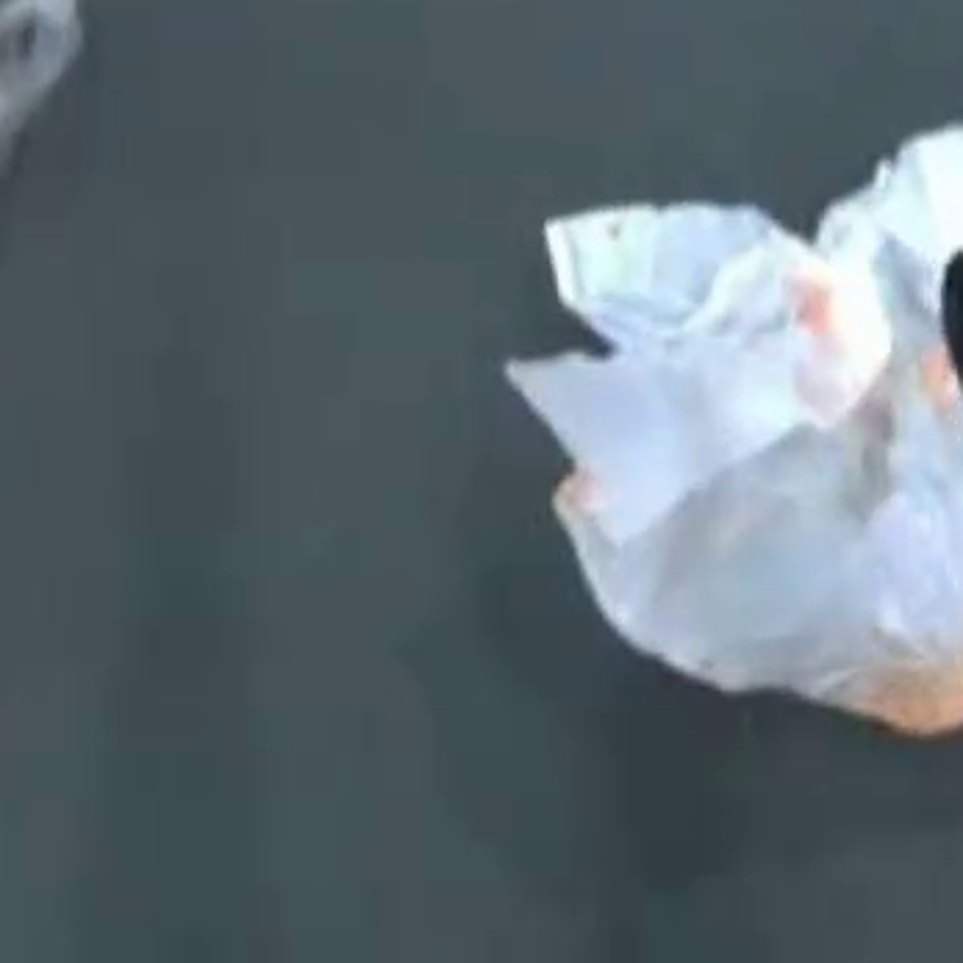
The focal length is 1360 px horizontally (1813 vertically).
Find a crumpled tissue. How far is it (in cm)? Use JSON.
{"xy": [822, 450], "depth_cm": 17.0}
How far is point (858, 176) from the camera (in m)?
0.22
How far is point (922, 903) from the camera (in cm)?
16.3
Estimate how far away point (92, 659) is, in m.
0.17
